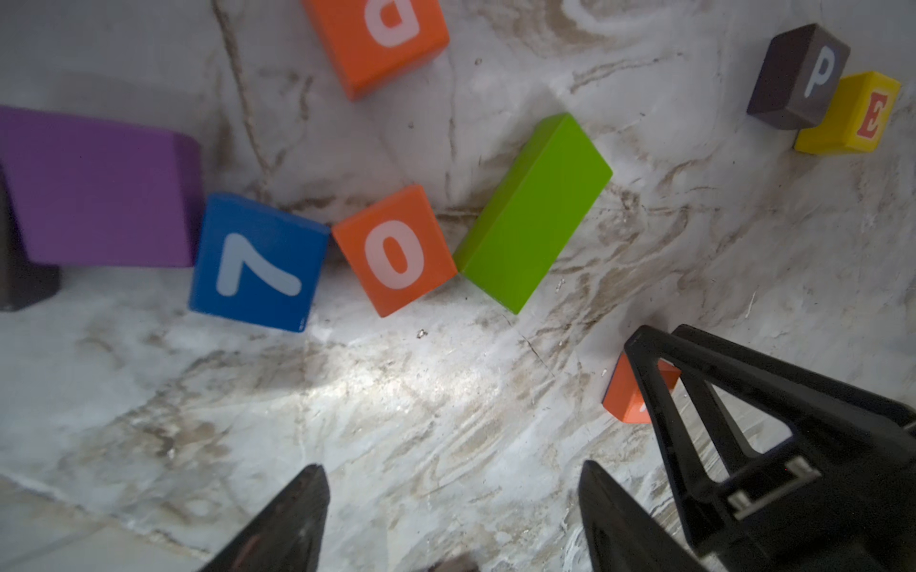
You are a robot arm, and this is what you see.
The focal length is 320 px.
Prompt: Compared with the purple block located at (99, 188), does the green bar located at (533, 214) need the focus ring turned more toward minimum focus?
A: yes
B: no
Response: B

Prompt: Which way would you flick the green bar located at (533, 214), right or left from the camera's view, to shrink its gap to the purple block located at (99, 188)?
A: left
B: right
Response: A

Prompt: An instruction says 'move ___ from the purple block located at (99, 188) to reach the green bar located at (533, 214)' in the camera's view. Which word would make it wrong, right or left?
A: right
B: left
Response: B

